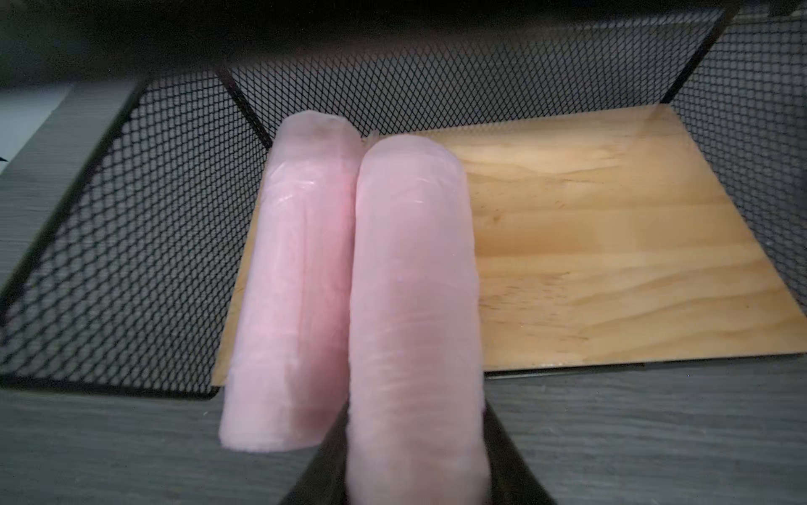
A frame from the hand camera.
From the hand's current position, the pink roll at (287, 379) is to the left.
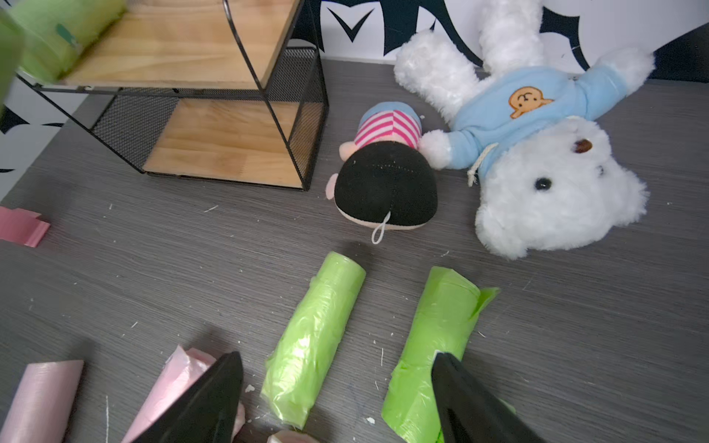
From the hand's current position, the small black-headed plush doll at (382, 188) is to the right.
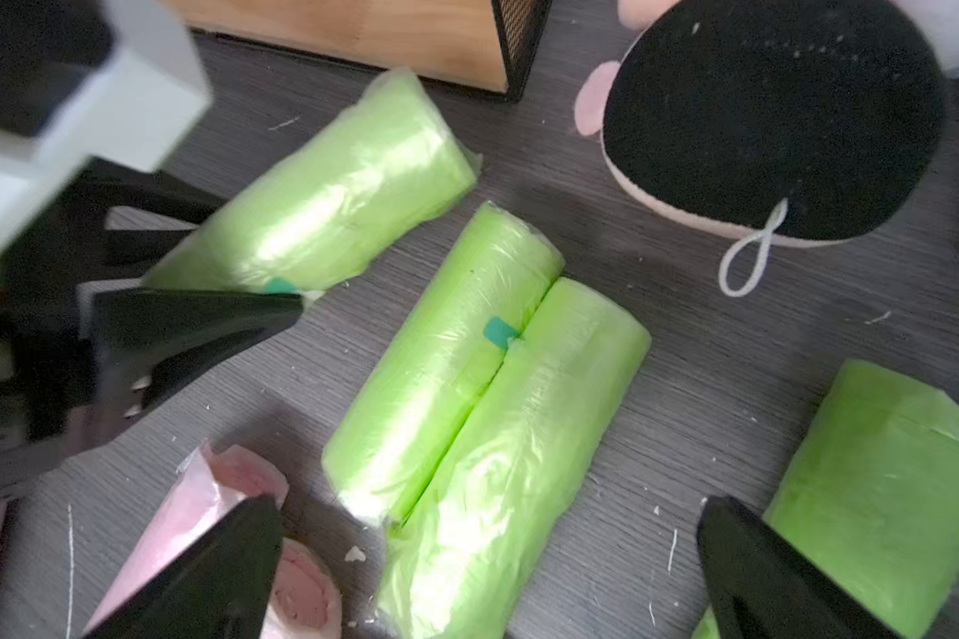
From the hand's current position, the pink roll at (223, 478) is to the left.
